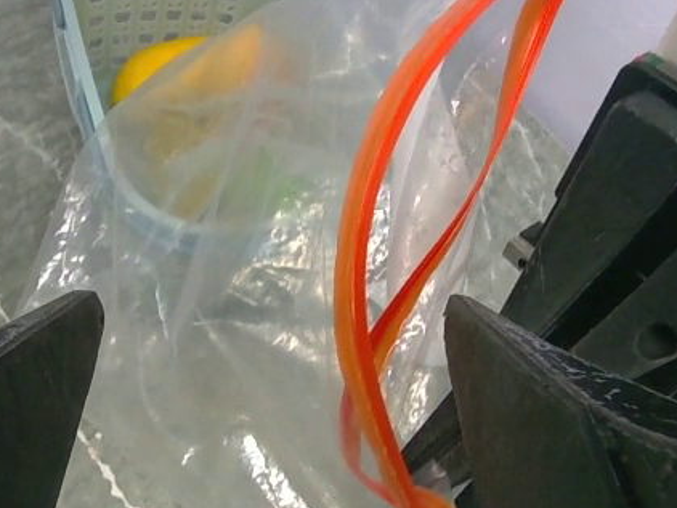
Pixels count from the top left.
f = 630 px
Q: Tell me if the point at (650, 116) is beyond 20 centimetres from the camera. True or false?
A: false
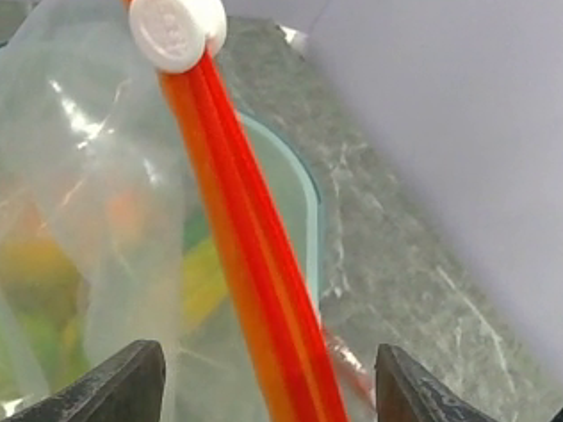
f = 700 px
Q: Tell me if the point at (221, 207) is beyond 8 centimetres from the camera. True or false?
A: true
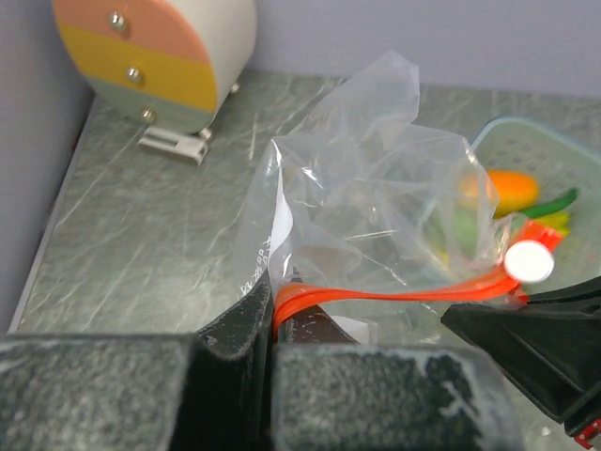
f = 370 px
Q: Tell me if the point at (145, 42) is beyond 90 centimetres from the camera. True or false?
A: false
